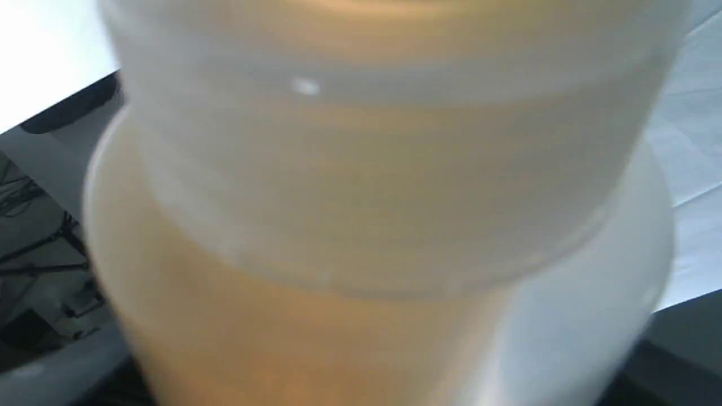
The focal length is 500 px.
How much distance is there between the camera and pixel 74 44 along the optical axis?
1.243 ft

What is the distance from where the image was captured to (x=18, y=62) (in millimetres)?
345

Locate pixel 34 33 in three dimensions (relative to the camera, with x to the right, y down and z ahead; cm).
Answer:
(-21.7, -10.4, 33.7)

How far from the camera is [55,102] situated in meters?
0.413

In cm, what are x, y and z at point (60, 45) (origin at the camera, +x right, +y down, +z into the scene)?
(-21.8, -10.5, 36.8)

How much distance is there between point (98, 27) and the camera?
384mm

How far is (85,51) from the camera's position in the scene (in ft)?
1.294

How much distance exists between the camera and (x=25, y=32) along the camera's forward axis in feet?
1.081

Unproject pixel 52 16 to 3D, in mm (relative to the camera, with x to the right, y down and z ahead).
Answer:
(-206, -116, 338)

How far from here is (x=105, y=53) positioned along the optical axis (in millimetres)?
417

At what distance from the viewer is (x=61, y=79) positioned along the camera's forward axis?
15.62 inches

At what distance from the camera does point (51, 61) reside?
373 mm
